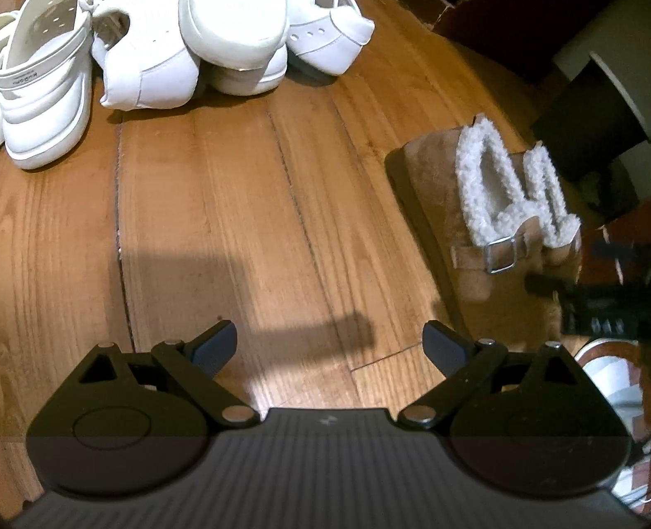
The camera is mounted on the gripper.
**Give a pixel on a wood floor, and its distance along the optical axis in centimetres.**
column 225, row 195, 21.5 centimeters

